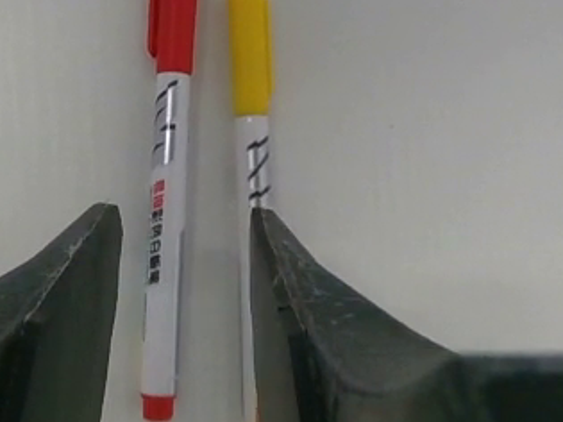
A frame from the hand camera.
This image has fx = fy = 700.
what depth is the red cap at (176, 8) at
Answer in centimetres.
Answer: Roughly 20.1 centimetres.
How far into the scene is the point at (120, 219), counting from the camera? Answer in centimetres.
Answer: Roughly 18.9 centimetres from the viewpoint.
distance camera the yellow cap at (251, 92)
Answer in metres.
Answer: That's 0.210 metres.
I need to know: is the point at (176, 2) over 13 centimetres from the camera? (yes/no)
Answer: Yes.
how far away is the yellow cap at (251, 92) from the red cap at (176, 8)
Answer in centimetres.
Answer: Just about 3.4 centimetres.
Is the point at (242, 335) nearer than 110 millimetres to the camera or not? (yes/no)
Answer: No.
